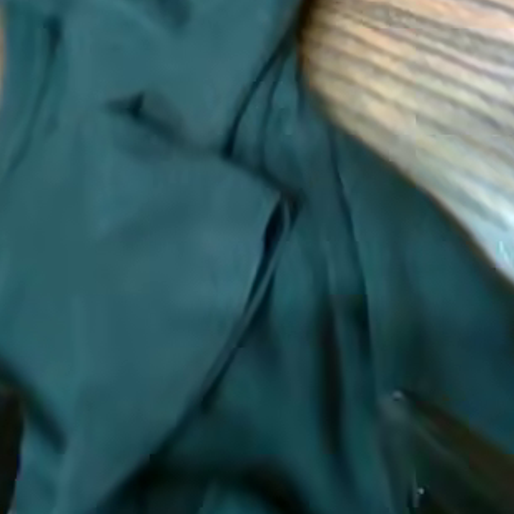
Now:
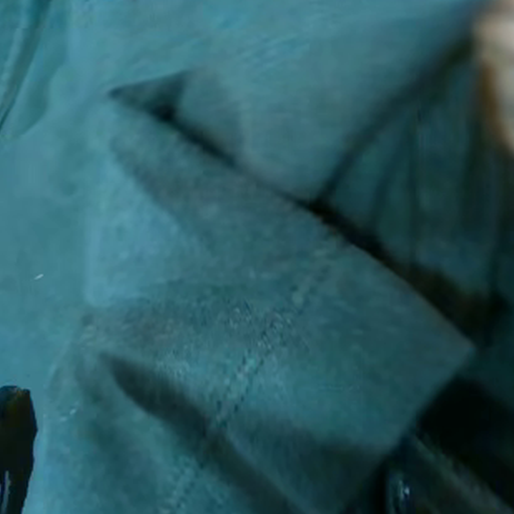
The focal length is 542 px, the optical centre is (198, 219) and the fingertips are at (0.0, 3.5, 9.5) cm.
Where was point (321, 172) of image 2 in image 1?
[222, 130]
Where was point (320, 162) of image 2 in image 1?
[221, 125]
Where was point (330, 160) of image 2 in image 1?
[227, 123]
